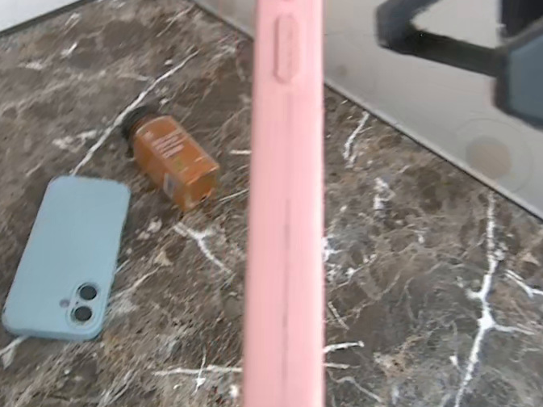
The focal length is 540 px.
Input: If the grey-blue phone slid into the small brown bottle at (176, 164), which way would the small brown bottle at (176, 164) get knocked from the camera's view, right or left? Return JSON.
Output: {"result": "right"}
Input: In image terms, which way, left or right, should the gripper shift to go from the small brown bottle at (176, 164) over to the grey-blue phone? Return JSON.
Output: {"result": "left"}
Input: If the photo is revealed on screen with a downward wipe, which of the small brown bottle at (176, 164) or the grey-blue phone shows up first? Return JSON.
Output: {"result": "the small brown bottle"}
